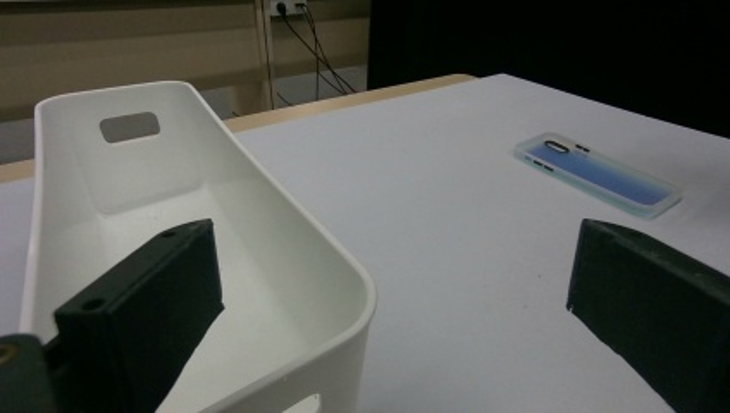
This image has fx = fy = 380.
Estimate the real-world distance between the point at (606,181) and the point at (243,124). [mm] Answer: Approximately 443 millimeters.
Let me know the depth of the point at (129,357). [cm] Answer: Approximately 6.1 centimeters.
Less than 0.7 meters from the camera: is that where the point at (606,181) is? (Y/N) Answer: Y.
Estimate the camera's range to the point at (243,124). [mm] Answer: Approximately 516 millimeters.
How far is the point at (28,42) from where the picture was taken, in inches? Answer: Approximately 48.7 inches.
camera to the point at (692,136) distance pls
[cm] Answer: Approximately 46.6 centimeters.
